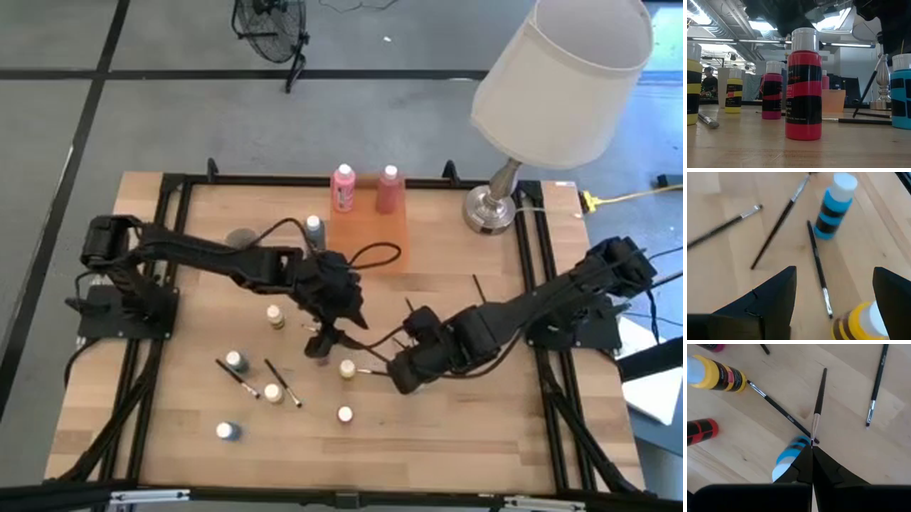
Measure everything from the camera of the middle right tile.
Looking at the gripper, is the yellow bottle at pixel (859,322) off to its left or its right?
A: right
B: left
A: right
